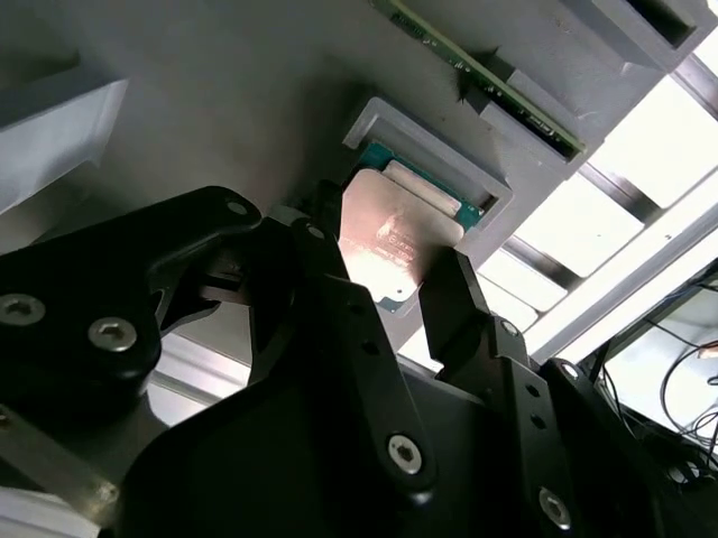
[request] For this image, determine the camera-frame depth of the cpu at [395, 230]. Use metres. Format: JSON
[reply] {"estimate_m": 0.146}
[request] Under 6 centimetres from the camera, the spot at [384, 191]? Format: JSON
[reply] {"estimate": false}
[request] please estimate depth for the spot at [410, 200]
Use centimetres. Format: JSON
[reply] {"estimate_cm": 14.0}
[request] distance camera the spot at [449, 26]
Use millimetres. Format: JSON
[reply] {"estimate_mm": 131}
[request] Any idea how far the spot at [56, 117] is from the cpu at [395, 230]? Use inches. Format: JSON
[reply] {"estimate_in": 4.0}
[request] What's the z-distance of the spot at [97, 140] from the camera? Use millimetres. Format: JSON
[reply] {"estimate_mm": 149}
